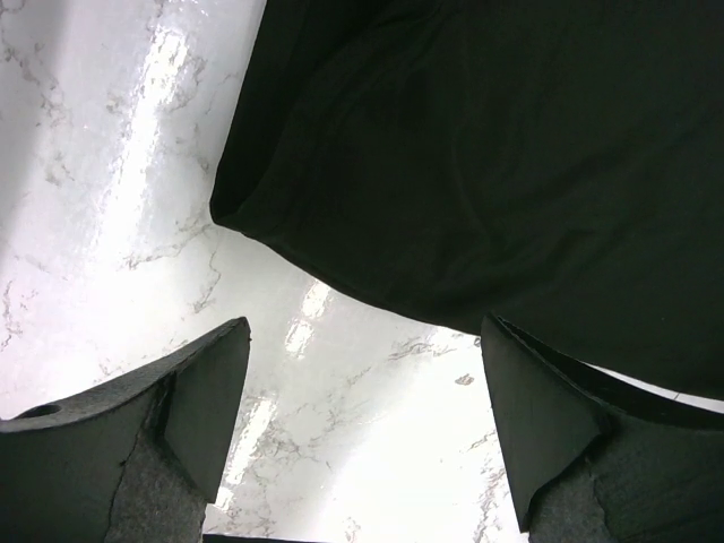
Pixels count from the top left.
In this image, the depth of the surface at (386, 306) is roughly 209 mm.
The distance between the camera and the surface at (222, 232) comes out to 178 mm.
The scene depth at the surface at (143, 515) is 80 mm.
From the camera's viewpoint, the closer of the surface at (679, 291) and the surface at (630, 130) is the surface at (630, 130).
